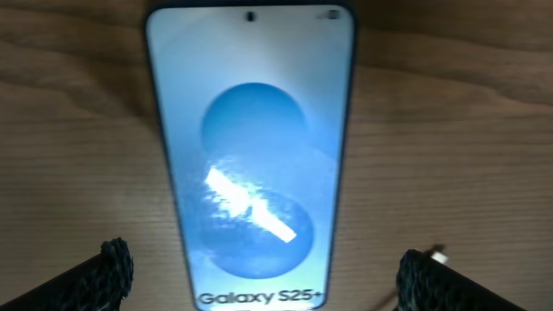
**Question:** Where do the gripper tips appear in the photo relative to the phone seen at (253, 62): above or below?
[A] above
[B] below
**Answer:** B

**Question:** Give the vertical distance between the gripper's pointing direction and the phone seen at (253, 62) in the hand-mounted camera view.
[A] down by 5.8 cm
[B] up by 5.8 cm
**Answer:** B

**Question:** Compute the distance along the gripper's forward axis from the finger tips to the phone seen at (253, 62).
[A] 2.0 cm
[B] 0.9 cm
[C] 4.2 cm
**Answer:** C

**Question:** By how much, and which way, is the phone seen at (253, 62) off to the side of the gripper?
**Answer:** left by 0.3 cm

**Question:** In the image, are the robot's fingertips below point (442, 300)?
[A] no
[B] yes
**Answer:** A

